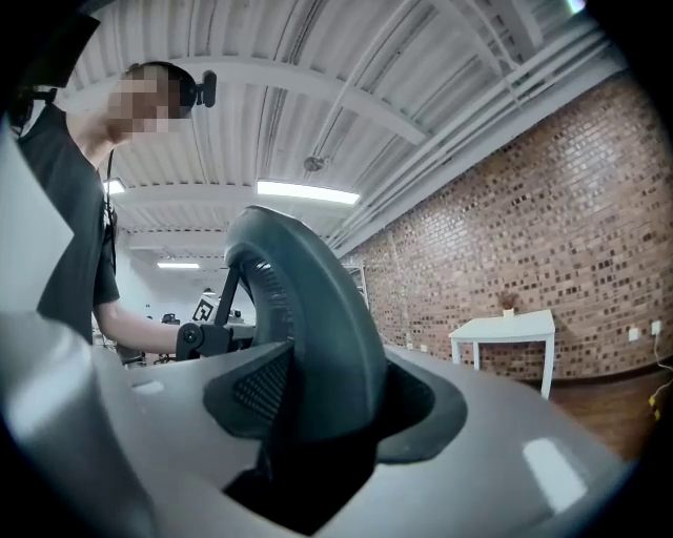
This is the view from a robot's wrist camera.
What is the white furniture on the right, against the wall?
A white table
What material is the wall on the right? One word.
Brick
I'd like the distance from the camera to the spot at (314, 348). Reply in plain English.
The spot at (314, 348) is at a depth of 8 cm.
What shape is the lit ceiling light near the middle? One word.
Rectangular
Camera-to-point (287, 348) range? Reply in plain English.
The depth of point (287, 348) is 9 cm.
